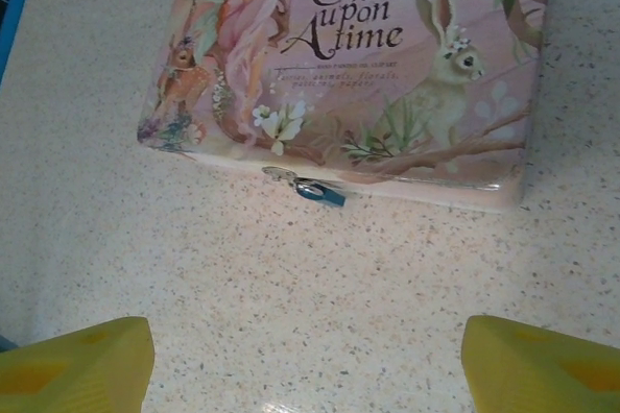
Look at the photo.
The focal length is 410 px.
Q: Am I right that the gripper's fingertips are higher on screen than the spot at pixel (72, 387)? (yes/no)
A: yes
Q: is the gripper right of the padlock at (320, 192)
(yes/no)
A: no
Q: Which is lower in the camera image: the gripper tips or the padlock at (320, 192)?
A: the gripper tips
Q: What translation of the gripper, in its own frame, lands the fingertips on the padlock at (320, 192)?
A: 1.1 centimetres right, 4.8 centimetres down, 16.5 centimetres forward
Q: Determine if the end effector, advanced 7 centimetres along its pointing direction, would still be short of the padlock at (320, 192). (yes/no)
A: yes
